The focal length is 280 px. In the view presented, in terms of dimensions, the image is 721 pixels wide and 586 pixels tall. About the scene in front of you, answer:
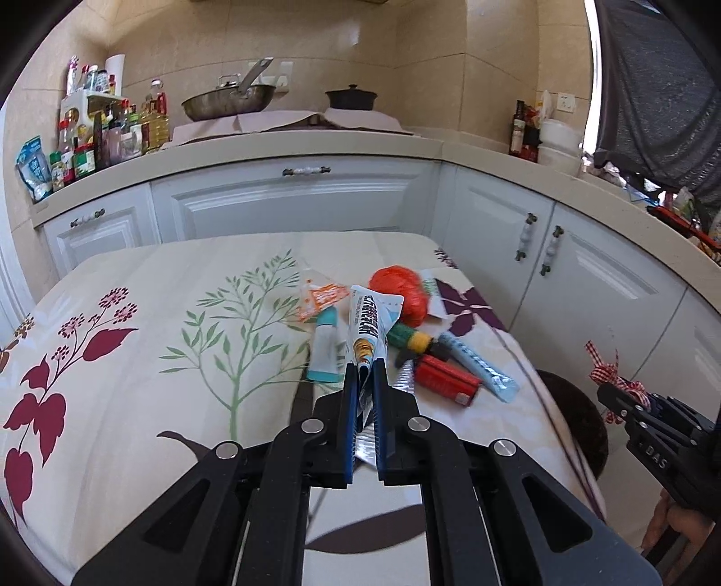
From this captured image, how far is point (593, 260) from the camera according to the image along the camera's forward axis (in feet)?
1.343

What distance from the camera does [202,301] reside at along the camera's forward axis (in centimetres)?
28.5

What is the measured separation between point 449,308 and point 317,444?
0.850 ft

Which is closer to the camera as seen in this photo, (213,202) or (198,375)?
(198,375)

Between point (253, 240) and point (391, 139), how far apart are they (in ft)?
1.540

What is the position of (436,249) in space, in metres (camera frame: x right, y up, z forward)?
(0.120, 0.088, 0.444)

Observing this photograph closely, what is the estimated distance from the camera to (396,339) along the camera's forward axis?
233 mm

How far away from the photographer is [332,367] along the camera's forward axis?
0.223 m

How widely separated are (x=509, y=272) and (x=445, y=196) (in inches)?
12.47

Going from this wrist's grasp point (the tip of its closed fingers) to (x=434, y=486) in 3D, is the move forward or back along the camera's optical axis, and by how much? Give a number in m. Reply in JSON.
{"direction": "back", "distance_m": 0.078}

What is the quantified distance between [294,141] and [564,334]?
30.13 inches

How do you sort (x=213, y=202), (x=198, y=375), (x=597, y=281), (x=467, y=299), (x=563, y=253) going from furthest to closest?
(x=213, y=202) > (x=563, y=253) > (x=597, y=281) > (x=467, y=299) > (x=198, y=375)

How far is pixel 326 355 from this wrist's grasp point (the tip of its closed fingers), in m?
0.108

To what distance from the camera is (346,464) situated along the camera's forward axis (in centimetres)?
6.5

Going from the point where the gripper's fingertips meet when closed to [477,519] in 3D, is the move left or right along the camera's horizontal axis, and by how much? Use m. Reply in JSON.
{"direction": "right", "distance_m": 0.024}

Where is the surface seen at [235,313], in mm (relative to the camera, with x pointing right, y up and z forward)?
(-138, -12, 272)

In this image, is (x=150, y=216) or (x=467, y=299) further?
(x=150, y=216)

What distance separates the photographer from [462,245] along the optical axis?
775 mm

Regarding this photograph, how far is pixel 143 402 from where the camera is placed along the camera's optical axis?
0.165 metres

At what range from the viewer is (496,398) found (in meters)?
0.204

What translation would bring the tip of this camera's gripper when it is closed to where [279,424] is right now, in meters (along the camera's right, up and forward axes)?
(-0.060, -0.051, 0.045)

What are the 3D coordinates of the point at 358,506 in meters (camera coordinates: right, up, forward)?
(-0.003, -0.122, 0.132)

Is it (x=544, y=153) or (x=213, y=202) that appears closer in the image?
(x=213, y=202)

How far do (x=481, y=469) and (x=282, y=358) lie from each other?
197 millimetres

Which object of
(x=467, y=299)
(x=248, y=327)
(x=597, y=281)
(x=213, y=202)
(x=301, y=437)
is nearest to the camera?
(x=301, y=437)

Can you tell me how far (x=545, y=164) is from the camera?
758 millimetres

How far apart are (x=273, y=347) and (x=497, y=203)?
636 mm
